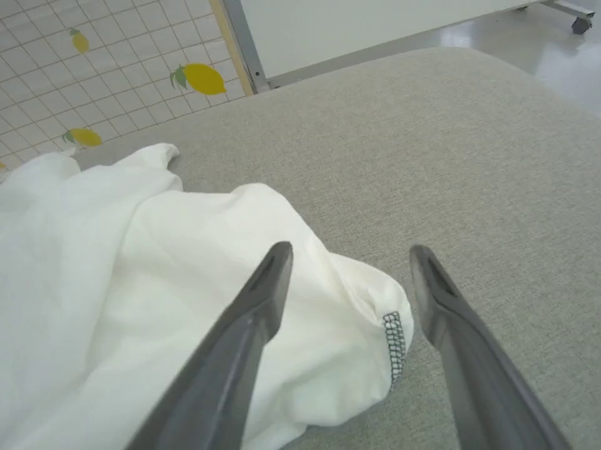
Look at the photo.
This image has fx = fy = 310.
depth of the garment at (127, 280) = 17.6 centimetres
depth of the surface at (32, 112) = 77.4 centimetres
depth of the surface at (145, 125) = 86.3 centimetres
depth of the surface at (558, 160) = 22.4 centimetres
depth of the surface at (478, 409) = 5.7 centimetres
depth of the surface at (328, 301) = 14.8 centimetres
